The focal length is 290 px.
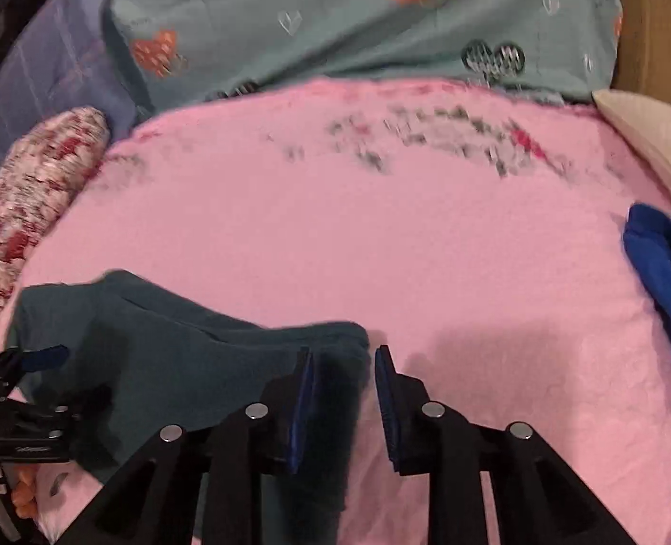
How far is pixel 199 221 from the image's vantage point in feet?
0.988

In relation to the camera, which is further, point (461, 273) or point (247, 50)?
point (247, 50)

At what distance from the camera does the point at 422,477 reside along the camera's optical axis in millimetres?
120

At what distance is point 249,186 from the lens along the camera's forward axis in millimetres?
327

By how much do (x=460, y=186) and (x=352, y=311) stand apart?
18.3 centimetres

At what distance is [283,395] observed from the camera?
8.3 cm

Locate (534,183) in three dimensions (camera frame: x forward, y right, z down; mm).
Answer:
(275, 231, -106)

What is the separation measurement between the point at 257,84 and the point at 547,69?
0.642m

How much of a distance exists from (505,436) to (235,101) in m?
0.659

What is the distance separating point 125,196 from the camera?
1.302 feet

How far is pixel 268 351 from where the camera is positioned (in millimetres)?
155

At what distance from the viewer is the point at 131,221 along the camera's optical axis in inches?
13.33

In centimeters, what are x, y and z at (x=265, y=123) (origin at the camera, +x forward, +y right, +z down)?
(44.7, -12.2, -25.5)

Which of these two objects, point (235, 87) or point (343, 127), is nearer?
point (343, 127)

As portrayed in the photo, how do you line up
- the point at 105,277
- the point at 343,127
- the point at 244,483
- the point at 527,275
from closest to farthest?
the point at 244,483
the point at 527,275
the point at 105,277
the point at 343,127

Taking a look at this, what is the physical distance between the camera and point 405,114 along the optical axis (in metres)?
0.394

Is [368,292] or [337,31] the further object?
[337,31]

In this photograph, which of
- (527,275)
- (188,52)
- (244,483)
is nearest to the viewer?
(244,483)

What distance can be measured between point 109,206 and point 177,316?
370mm

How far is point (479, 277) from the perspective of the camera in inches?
7.97

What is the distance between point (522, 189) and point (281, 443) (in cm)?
32.9

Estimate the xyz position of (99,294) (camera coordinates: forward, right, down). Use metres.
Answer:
(0.205, -0.218, 0.018)

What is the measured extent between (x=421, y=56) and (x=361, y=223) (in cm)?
46.4
